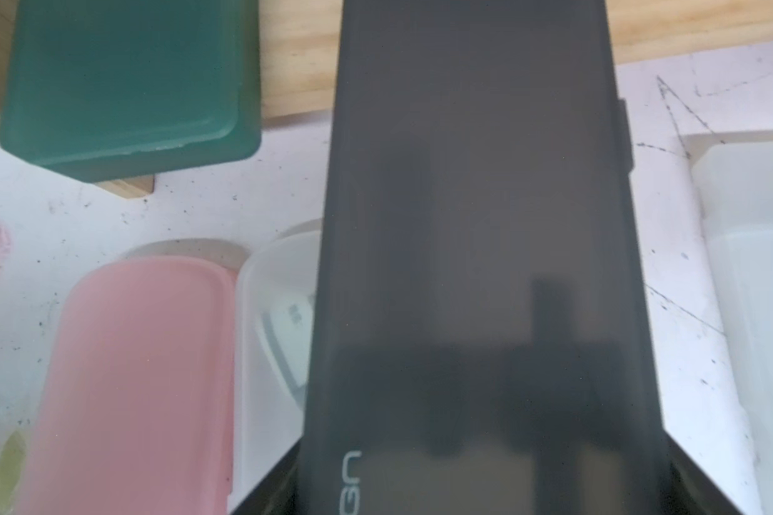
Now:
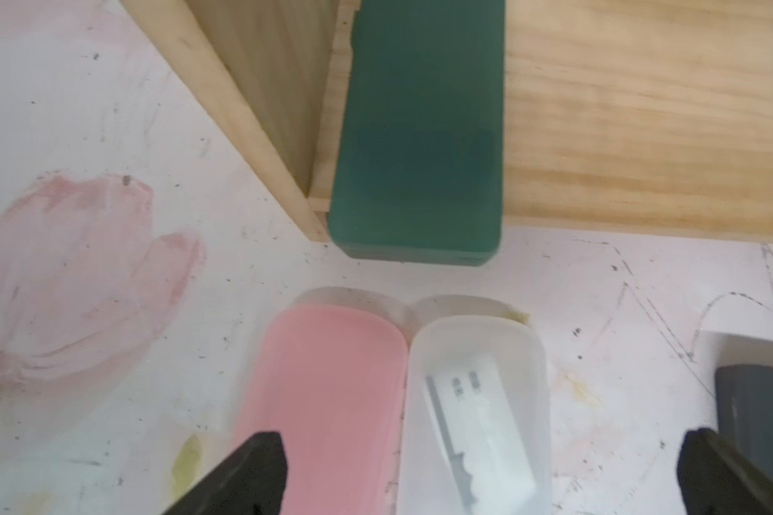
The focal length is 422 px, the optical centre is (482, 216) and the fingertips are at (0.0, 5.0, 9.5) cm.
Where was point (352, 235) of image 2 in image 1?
[37, 149]
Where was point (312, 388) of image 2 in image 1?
[124, 352]
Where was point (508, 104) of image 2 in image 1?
out of view
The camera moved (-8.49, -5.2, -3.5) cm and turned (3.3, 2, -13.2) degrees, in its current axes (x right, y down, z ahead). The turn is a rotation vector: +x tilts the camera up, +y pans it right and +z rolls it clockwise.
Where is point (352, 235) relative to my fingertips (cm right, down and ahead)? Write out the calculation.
Match in image 1: (37, 149)
Lens distortion: small
Corrected for the turn = (37, 149) rotated by (-3.3, -2, 13.2) degrees = (37, 68)
Parallax in x = 37 - 352 = -315 px
Pixels from centre = 37 - 482 = -445 px
Depth = (focal length * move right - pixels from centre * move ahead) / parallax = (422 * (-8.49) - (-445) * (-3.5)) / (-315) = (-3582.78 - 1557.5) / (-315) = -5140.28 / (-315) = 16.3 cm
Right of the camera = (x - centre x) * depth / focal length = (352 - 482) * 16.3 / 422 = -5.0 cm
Down from the camera = (y - centre y) * depth / focal length = (235 - 216) * 16.3 / 422 = 0.7 cm
From the fingertips = (right, down, depth) - fingertips = (-5.0, 0.7, 16.3) - (0.0, 5.0, 9.5) = (-5.0, -4.3, 6.8) cm
Between the fingers? no
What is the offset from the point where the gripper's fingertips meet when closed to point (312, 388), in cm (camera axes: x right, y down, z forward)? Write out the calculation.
Match in image 1: (124, 352)
Lens distortion: small
Corrected for the turn = (124, 352) rotated by (-3.3, -2, 13.2) degrees = (66, 292)
Parallax in x = 66 - 312 = -246 px
Pixels from centre = 66 - 482 = -416 px
Depth = (focal length * move right - pixels from centre * move ahead) / parallax = (422 * (-8.49) - (-416) * (-3.5)) / (-246) = (-3582.78 - 1456) / (-246) = -5038.78 / (-246) = 20.5 cm
Right of the camera ~ -8.3 cm
Down from the camera ~ 7.9 cm
From the fingertips = (right, down, depth) - fingertips = (-8.3, 7.9, 20.5) - (0.0, 5.0, 9.5) = (-8.3, 2.9, 11.0) cm
Between the fingers? no
